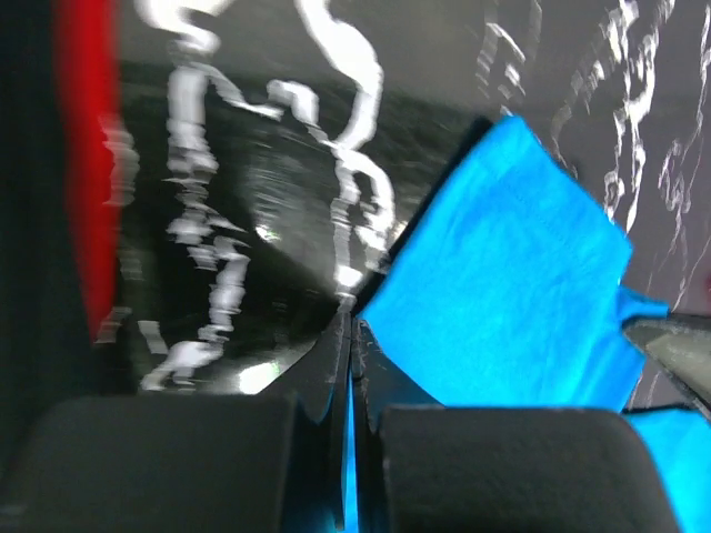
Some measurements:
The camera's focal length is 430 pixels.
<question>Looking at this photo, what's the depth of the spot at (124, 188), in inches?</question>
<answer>4.5</answer>
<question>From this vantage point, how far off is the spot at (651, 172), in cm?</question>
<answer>20.0</answer>
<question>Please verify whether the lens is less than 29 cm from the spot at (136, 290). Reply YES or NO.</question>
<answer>YES</answer>
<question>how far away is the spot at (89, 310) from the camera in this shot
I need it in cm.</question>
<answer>11.0</answer>
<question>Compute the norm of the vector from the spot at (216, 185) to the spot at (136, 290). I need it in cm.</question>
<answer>3.7</answer>
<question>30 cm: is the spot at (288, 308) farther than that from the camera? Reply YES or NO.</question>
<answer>NO</answer>
